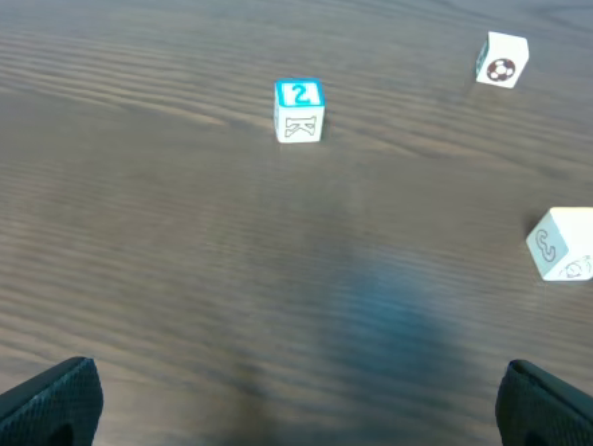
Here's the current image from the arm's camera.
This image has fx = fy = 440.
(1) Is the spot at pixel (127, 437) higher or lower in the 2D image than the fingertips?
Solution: In the 2D image, the spot at pixel (127, 437) appears lower than the fingertips.
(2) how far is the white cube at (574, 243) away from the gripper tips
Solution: 19.8 centimeters from the fingertips.
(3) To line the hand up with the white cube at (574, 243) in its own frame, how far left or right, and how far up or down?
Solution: It's 14.6 centimeters right and 3.4 centimeters down in the gripper's frame.
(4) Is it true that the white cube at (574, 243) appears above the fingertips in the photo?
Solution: Yes.
